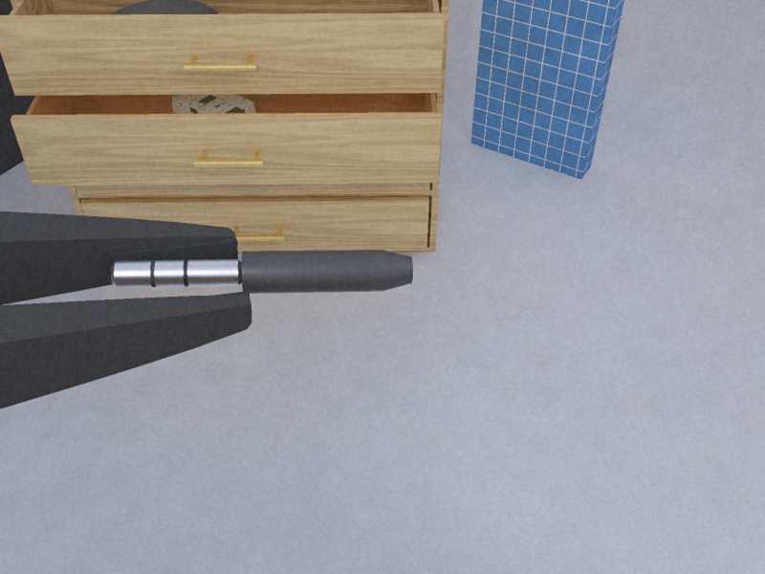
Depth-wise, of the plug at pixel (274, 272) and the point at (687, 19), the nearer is the plug at pixel (274, 272).
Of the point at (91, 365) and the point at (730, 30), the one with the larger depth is the point at (730, 30).
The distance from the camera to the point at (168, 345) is 0.2 metres.
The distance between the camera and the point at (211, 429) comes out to 1.4 metres.
